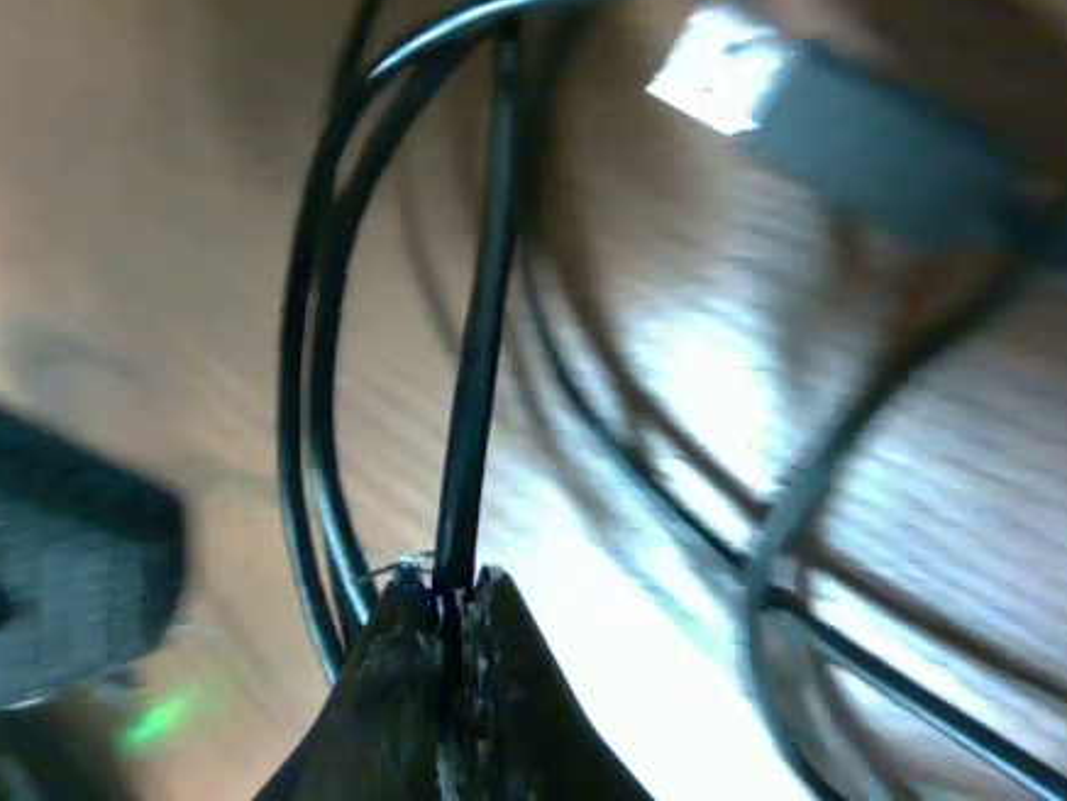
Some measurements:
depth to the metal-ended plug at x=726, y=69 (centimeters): 12
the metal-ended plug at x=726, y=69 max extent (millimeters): 53
